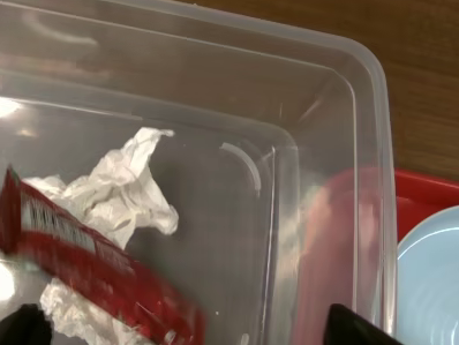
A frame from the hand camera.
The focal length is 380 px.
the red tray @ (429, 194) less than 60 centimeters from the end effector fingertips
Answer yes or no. Yes
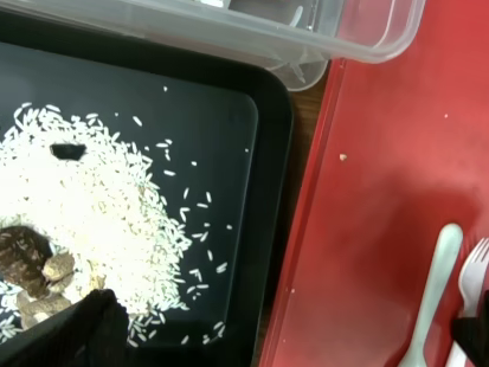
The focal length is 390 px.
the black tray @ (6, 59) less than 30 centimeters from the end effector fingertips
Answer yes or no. Yes
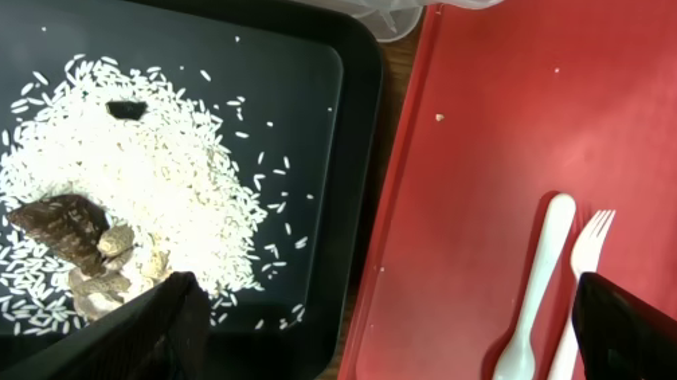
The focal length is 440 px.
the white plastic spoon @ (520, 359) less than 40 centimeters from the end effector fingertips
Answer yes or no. Yes
